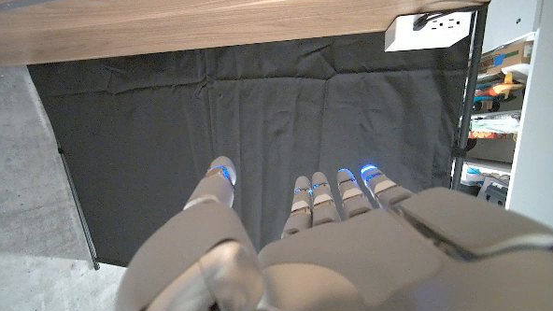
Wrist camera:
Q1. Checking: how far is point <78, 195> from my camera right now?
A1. 35.3 in.

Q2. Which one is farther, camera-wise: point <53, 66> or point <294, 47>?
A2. Point <53, 66>.

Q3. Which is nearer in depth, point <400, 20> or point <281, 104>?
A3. Point <400, 20>.

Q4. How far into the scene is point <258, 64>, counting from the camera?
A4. 26.9 in.

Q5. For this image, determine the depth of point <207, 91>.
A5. 28.3 in.

